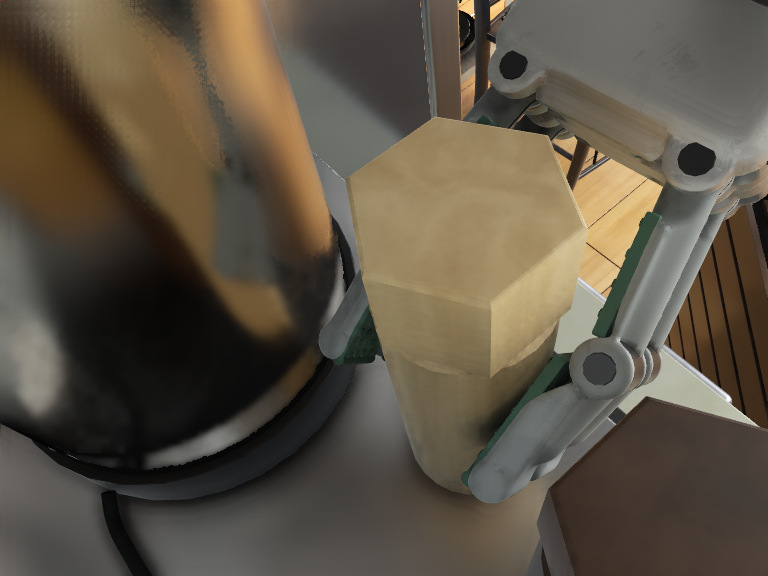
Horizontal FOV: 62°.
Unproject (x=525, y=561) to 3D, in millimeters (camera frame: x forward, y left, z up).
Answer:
(255, -56, -108)

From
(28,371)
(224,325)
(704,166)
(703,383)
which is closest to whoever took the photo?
(704,166)

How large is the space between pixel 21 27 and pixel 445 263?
88 mm

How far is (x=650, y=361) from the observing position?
7.29 inches

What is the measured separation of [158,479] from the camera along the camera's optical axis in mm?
263

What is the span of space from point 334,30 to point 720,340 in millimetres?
792

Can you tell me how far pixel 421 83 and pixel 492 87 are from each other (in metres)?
0.66

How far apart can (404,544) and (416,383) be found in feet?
0.40

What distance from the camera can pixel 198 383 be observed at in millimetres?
215

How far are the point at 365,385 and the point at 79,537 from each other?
5.59 inches

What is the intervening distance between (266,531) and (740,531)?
0.20 m

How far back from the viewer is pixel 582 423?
17.2 cm

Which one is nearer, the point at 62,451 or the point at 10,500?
the point at 62,451

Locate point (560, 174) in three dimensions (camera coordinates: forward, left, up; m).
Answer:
(0.141, -0.039, 0.025)

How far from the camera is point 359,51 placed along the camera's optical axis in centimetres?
71.9

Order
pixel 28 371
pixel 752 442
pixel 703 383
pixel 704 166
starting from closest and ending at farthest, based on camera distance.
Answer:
pixel 752 442 < pixel 704 166 < pixel 28 371 < pixel 703 383

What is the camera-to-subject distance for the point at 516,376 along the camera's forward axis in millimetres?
165

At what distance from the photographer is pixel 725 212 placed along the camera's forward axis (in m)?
0.18

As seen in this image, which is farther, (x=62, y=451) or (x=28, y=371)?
(x=62, y=451)

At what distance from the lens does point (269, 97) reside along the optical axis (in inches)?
7.27

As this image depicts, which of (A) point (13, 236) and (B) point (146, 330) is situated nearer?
(A) point (13, 236)

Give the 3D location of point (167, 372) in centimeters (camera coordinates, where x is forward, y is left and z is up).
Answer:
(20.1, 6.8, -2.6)

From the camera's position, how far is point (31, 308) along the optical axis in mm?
155
